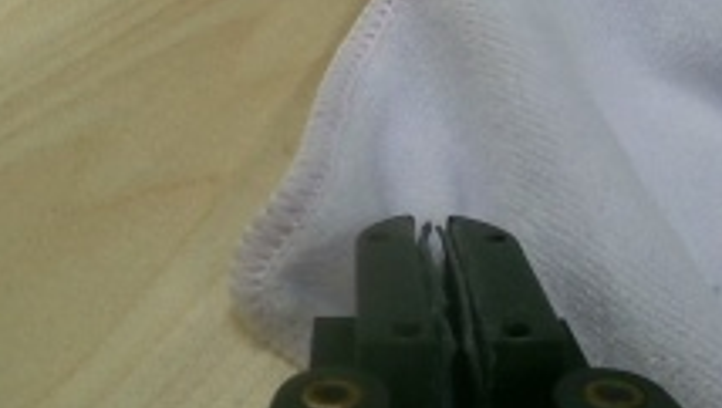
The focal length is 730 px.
Question: Give me the depth of the spot at pixel (193, 180). Give it in millimetres.
Answer: 126 mm.

Question: How far would I have to move to get from the spot at pixel (501, 187) to the spot at pixel (92, 308) in a straight line (millimetres)?
Answer: 67 mm.

Question: what is distance of the spot at pixel (389, 264) to the camera
Give it in millimetres.
Answer: 92 mm.

Question: camera to the spot at pixel (96, 59) distance pls
Give it in millimetres.
Answer: 137 mm.

Question: What depth would a depth sensor at the camera report for the spot at pixel (501, 187) (millimetres)?
Answer: 119 mm.

